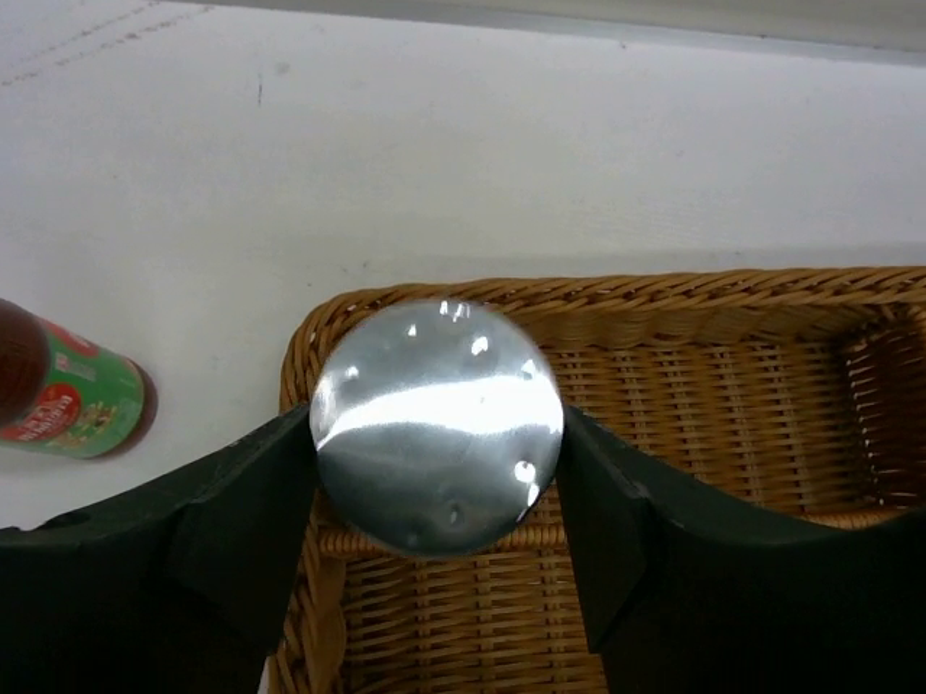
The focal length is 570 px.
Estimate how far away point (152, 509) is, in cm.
7.9
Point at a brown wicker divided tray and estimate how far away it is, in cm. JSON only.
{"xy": [776, 383], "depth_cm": 28.3}
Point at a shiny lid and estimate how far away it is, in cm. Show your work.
Position in the image: (436, 415)
Edge pixels: (413, 303), (464, 552)
Span in the image = √((464 − 413)² + (552 − 303)²) = 254 px
Real span ≈ 5.7 cm
Depth = focal length × real span / span in the image = 570 × 5.7 / 254 = 12.8 cm
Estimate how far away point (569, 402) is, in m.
0.282
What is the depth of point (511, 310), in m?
0.241
